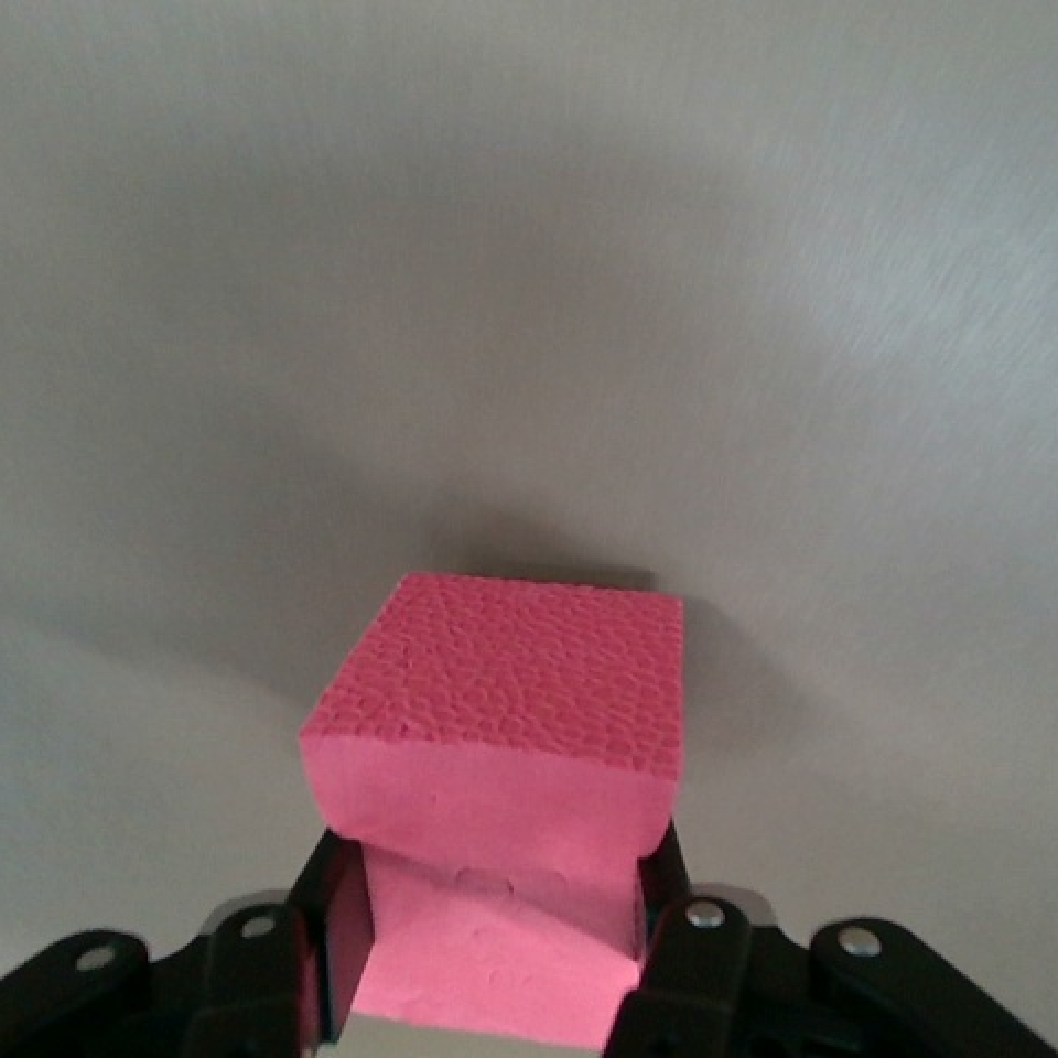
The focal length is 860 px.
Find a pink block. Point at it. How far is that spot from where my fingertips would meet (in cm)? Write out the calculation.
Where the fingertips would meet: pixel (502, 843), depth ≈ 16.4 cm
Pink block: pixel (492, 739), depth ≈ 13.0 cm
Ahead = object depth − fingertip depth = 13.0 − 16.4 = -3.4 cm
Right of the fingertips ≈ 0.1 cm
Down from the fingertips ≈ -2.8 cm
Straight-line distance = √(ahead² + right² + down²) = √((-3.4)² + 0.1² + (-2.8)²) = 4.4 cm
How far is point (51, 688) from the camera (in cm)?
21.6
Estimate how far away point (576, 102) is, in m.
0.16
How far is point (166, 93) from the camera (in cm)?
16.7
